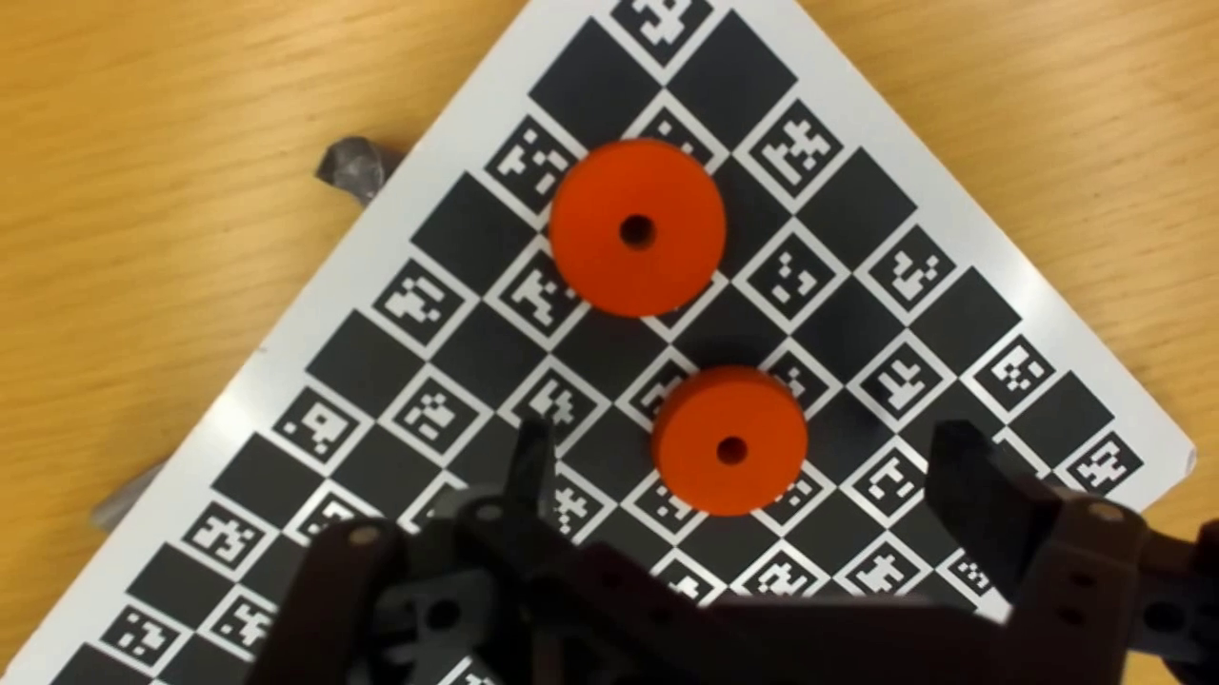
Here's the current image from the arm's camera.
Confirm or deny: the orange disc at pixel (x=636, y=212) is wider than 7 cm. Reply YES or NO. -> NO
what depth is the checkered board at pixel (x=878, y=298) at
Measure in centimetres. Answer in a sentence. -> The checkered board at pixel (x=878, y=298) has a depth from the camera of 16.2 cm.
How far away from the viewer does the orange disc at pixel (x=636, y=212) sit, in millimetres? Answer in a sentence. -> Looking through the camera, the orange disc at pixel (x=636, y=212) is about 142 mm away.
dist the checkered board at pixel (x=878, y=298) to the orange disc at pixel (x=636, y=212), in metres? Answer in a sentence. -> From the checkered board at pixel (x=878, y=298) to the orange disc at pixel (x=636, y=212) it is 0.063 m.
